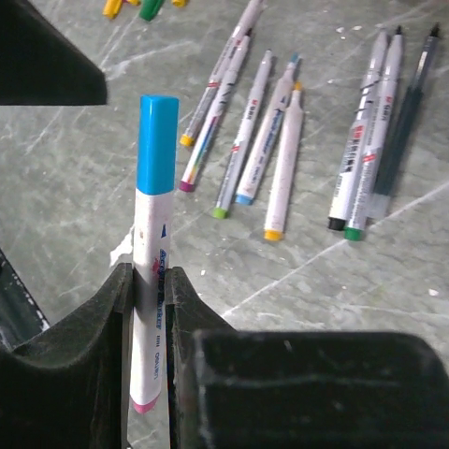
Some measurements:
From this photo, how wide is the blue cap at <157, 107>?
It's about 0.5 inches across.
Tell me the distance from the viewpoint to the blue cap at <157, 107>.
Close to 4.8 inches.
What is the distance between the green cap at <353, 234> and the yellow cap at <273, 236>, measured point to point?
Roughly 2.0 inches.
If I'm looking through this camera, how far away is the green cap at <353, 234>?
9.8 inches from the camera.
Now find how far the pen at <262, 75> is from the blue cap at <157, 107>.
That's roughly 8.1 inches.
